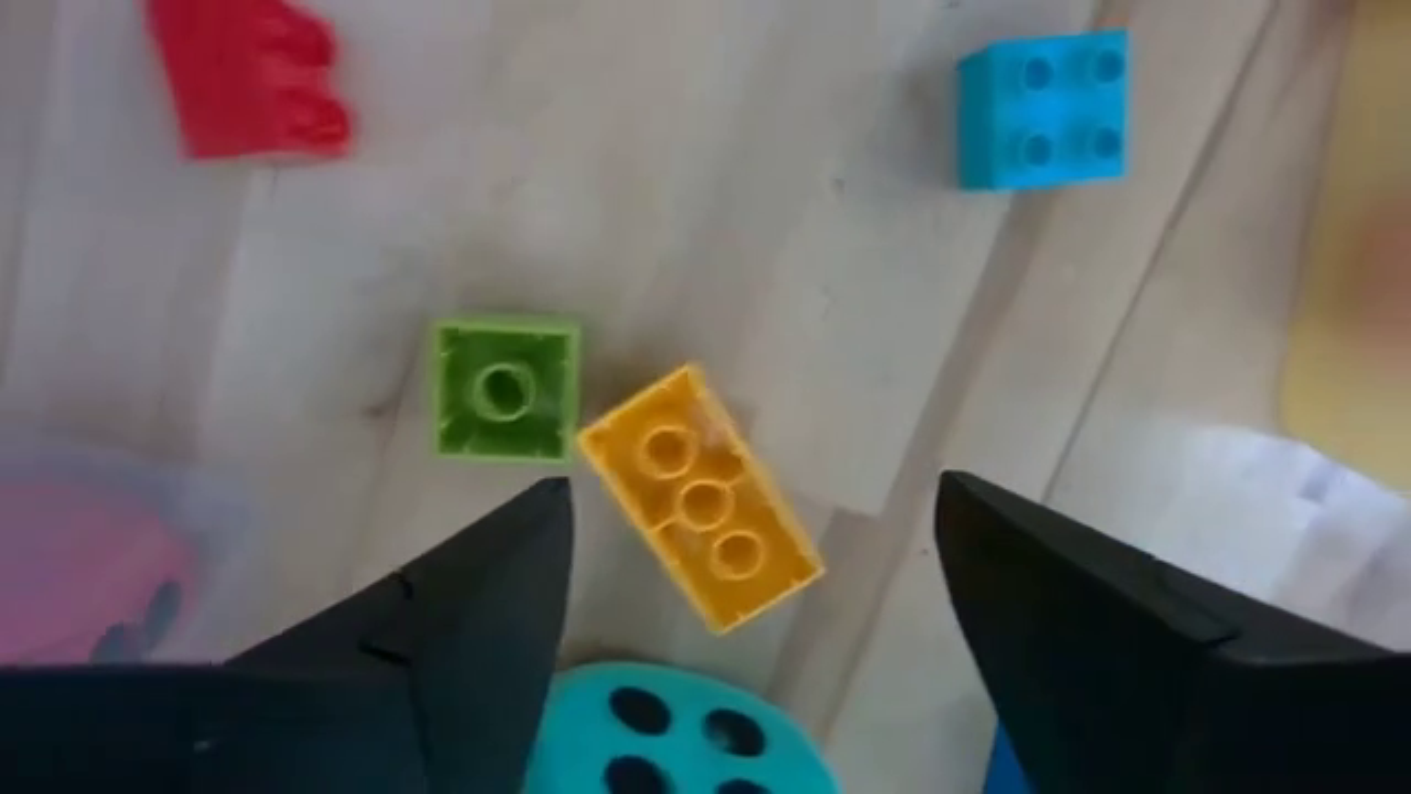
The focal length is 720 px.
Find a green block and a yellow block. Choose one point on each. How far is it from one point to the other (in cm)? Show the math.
Green block: pixel (505, 387), depth ≈ 16.0 cm
Yellow block: pixel (704, 526), depth ≈ 16.9 cm
Gap in the image plane ≈ 5.5 cm
Depth gap = 16.9 − 16.0 = 0.9 cm
Total distance = √(gap in the image plane² + depth gap²) = √(5.5² + 0.9²) = 5.6 cm
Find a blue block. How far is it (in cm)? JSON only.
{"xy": [1039, 109], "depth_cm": 15.7}
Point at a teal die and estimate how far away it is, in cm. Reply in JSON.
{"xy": [660, 739], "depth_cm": 16.9}
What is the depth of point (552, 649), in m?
0.094
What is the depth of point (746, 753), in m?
0.177
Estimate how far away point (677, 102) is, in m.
0.168
